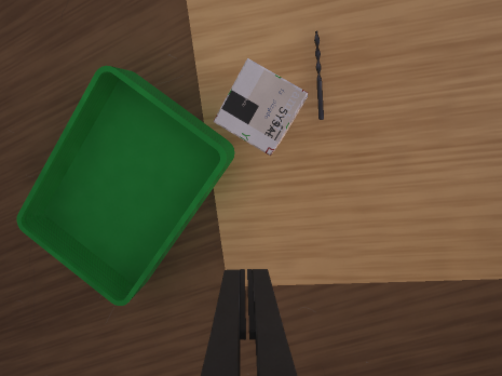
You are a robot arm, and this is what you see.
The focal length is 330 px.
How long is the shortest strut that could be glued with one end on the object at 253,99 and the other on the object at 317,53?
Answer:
~0.008 metres
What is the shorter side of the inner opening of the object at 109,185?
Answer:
~0.108 metres
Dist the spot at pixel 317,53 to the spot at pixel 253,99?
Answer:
~0.101 metres
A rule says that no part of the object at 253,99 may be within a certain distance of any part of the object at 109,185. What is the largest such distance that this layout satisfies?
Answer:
~0.021 metres
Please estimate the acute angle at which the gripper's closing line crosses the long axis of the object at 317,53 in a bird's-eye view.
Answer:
~87°
